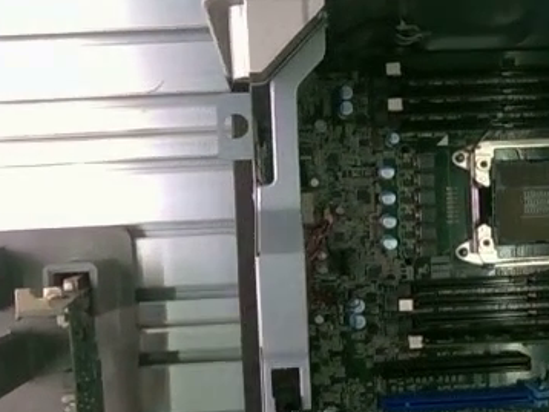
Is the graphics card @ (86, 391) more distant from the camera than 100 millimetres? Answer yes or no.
yes
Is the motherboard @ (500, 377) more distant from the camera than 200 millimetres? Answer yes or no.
yes
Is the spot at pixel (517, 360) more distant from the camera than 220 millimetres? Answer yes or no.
yes
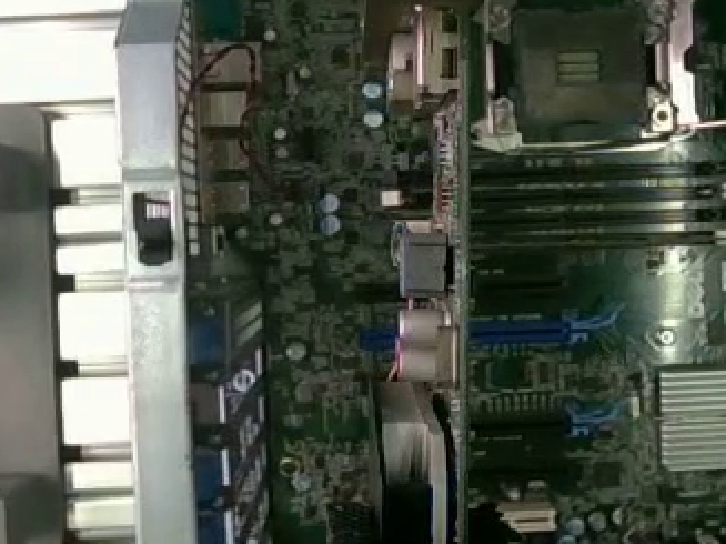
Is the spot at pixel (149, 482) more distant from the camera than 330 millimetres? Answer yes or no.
no
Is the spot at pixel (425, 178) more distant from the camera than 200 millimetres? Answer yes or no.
yes
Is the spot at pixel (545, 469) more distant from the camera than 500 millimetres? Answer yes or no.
no
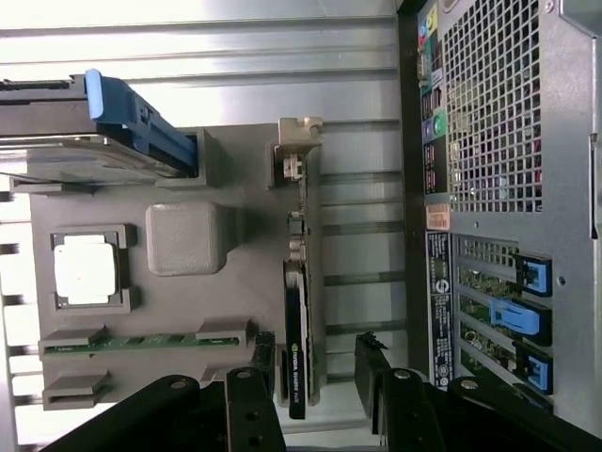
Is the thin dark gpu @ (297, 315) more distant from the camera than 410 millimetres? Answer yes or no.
no
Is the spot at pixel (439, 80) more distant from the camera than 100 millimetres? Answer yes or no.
yes
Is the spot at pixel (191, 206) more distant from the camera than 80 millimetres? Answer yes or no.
yes
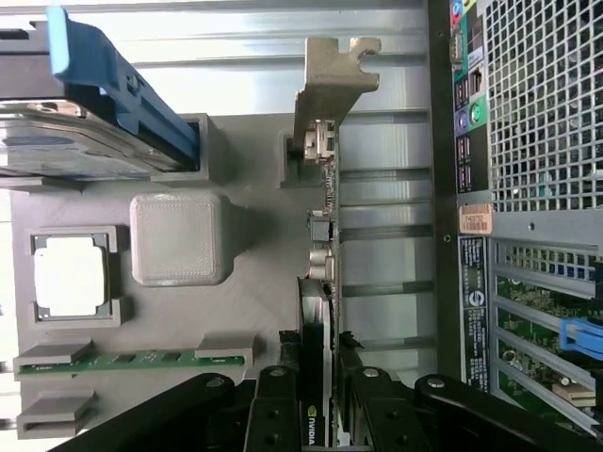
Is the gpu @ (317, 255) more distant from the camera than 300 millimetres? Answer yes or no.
no
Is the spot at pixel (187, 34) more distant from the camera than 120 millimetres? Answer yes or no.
yes
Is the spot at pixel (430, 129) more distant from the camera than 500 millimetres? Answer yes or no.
no
